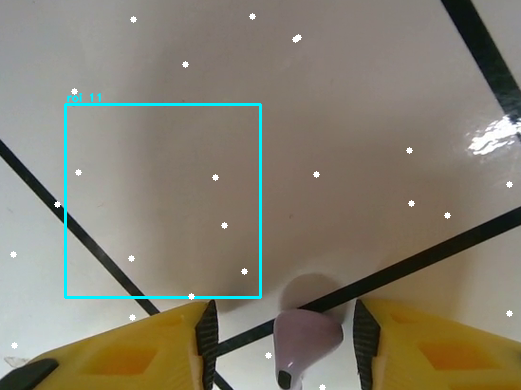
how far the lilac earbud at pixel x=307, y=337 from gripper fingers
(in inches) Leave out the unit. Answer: 0.3
